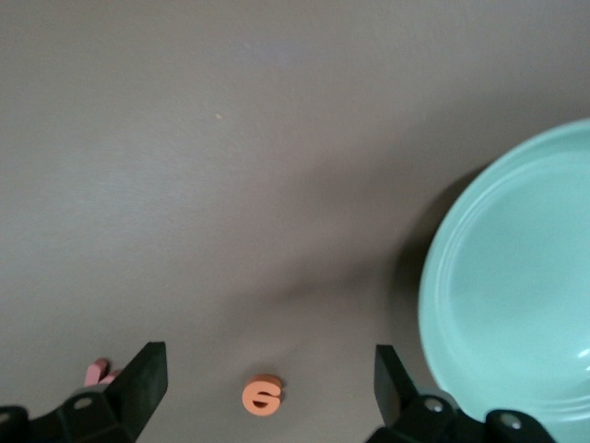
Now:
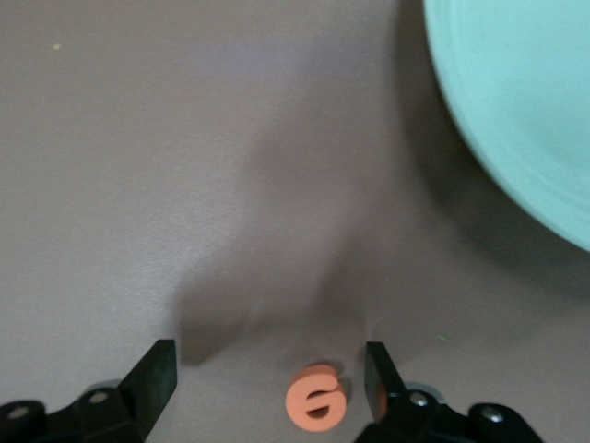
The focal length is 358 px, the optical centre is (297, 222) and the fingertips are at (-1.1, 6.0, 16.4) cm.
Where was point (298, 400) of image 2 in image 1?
[251, 393]
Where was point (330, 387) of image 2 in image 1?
[274, 392]
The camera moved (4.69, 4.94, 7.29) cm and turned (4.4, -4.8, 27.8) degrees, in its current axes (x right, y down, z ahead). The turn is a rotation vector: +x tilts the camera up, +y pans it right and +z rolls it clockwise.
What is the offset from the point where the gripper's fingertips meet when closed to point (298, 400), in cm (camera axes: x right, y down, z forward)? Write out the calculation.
In image 1: (251, 393)
Lens distortion: small
Without the rotation = (251, 393) rotated by (-4.4, 4.8, -27.8) degrees = (374, 422)
Disparity in x = 374 − 298 = 76 px
Pixels from centre = 374 − 297 = 77 px
Depth = (focal length × move right − pixels from centre × move ahead) ÷ disparity = (358 × 4.69 − 77 × 7.29) ÷ 76 = (1679.02 − 561.33) ÷ 76 = 1117.69 ÷ 76 = 14.7 cm
Right of the camera = (x − centre x) × depth ÷ focal length = (298 − 297) × 14.7 ÷ 358 = 0.0 cm
Down from the camera = (y − centre y) × depth ÷ focal length = (400 − 222) × 14.7 ÷ 358 = 7.3 cm
Offset = (right, down, depth) − fingertips = (0.0, 7.3, 14.7) − (-1.1, 6.0, 16.4) = (1.1, 1.3, -1.7) cm
Would closing now pinch that exact spot? maybe
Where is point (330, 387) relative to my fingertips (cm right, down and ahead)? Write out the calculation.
In image 1: (274, 392)
Lens distortion: small
Without the rotation = (274, 392) rotated by (-4.4, 4.8, -27.8) degrees = (395, 411)
Disparity in x = 395 − 330 = 65 px
Pixels from centre = 395 − 297 = 98 px
Depth = (focal length × move right − pixels from centre × move ahead) ÷ disparity = (358 × 4.69 − 98 × 7.29) ÷ 65 = (1679.02 − 714.42) ÷ 65 = 964.6 ÷ 65 = 14.8 cm
Right of the camera = (x − centre x) × depth ÷ focal length = (330 − 297) × 14.8 ÷ 358 = 1.4 cm
Down from the camera = (y − centre y) × depth ÷ focal length = (387 − 222) × 14.8 ÷ 358 = 6.8 cm
Offset = (right, down, depth) − fingertips = (1.4, 6.8, 14.8) − (-1.1, 6.0, 16.4) = (2.5, 0.8, -1.6) cm
Would closing now pinch that exact spot? maybe
